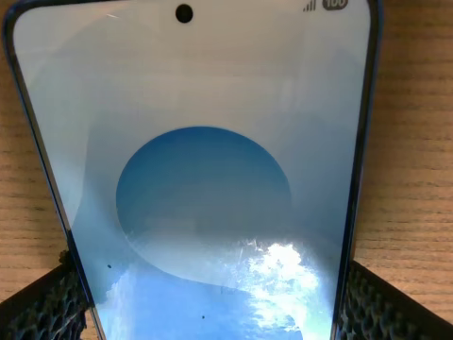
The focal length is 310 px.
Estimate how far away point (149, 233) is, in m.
0.083
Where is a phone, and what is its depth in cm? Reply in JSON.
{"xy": [196, 100], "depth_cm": 6.9}
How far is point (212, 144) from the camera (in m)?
0.073
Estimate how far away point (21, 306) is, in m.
0.068
